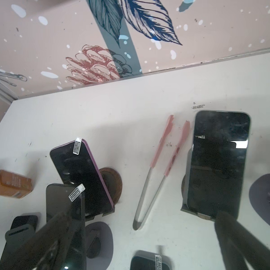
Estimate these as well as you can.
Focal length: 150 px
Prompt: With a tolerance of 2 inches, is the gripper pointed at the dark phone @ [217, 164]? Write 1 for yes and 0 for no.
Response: 0

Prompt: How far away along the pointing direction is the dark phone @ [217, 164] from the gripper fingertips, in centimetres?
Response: 11.2 centimetres

